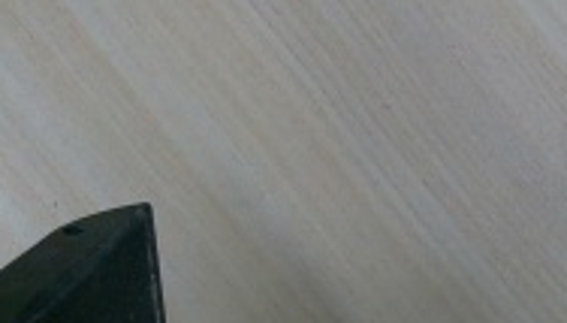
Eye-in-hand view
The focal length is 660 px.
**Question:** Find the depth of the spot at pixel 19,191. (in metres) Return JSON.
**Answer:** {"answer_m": 0.144}

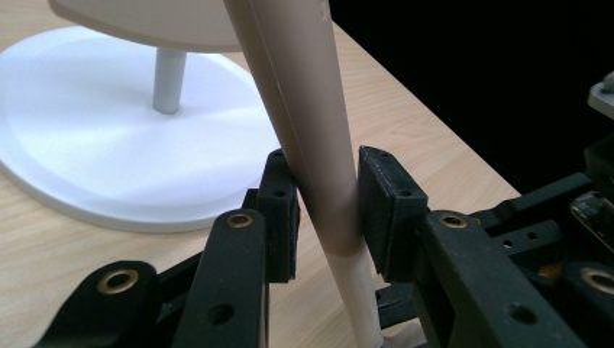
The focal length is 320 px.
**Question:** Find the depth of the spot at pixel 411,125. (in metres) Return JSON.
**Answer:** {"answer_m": 0.436}

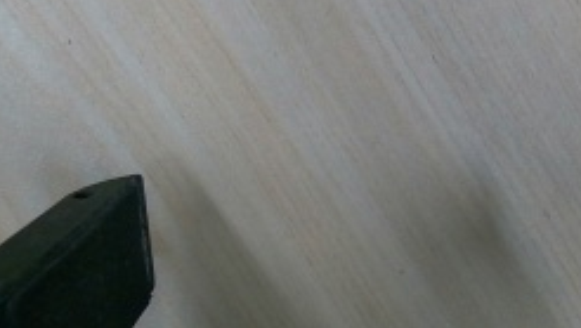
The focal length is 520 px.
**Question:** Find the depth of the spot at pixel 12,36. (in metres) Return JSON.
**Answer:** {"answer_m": 0.107}

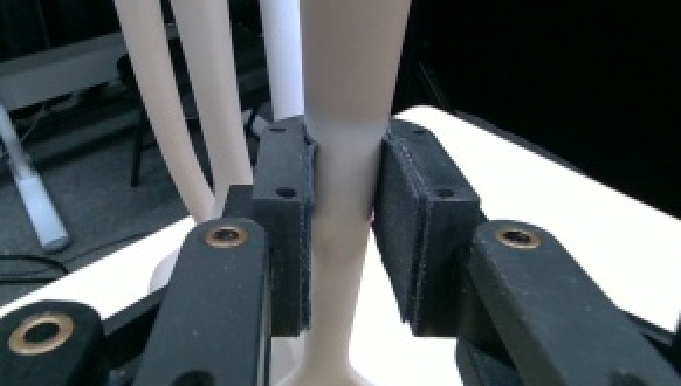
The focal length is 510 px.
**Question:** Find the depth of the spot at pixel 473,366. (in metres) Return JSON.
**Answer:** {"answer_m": 0.080}

